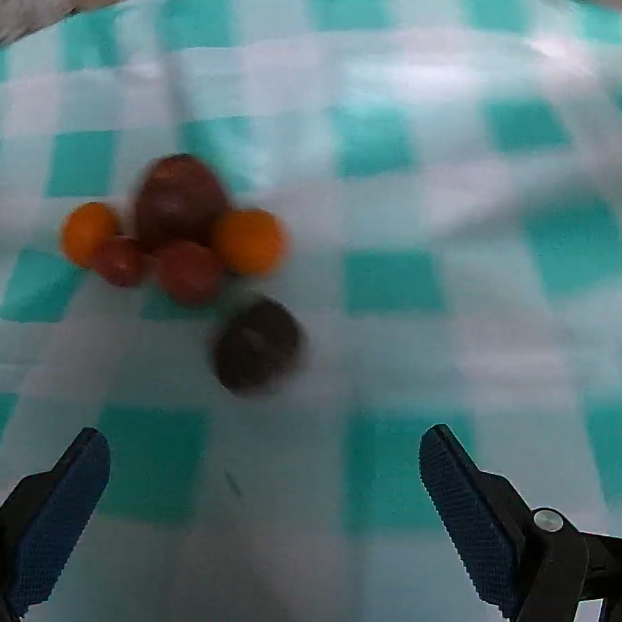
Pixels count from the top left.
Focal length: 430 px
[request] Kindly provide the distance between the small orange fruit at (250,241) and the dark brown-red fruit at (181,197).
[reply] 49 millimeters
[request] will need to grip the small orange fruit at (250,241), how wide is it
[reply] 41 millimeters
[request] Estimate depth: the dark brown-red fruit at (181,197).
[reply] 238 millimeters
[request] depth of the small orange fruit at (250,241)
[reply] 233 millimeters
